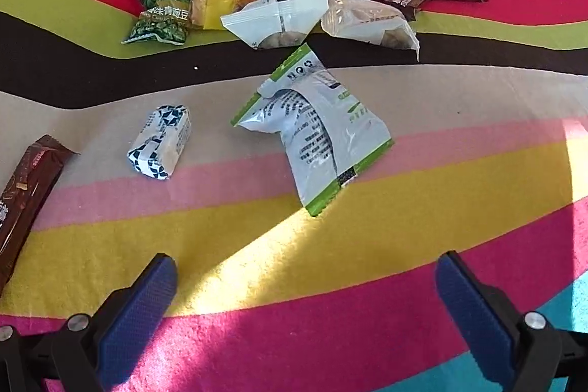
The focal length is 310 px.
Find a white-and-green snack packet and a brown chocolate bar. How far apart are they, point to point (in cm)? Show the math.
White-and-green snack packet: pixel (332, 138), depth ≈ 12.8 cm
Brown chocolate bar: pixel (39, 167), depth ≈ 12.0 cm
Gap across the image ≈ 15.3 cm
Depth gap = 12.8 - 12.0 = 0.8 cm
Total distance = sqrt(gap across the image^2 + depth gap^2) = sqrt(15.3^2 + 0.8^2) = 15.3 cm
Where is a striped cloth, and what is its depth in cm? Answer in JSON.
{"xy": [307, 359], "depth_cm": 9.9}
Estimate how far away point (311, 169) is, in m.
0.127
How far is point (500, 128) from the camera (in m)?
0.175
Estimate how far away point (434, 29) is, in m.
0.242
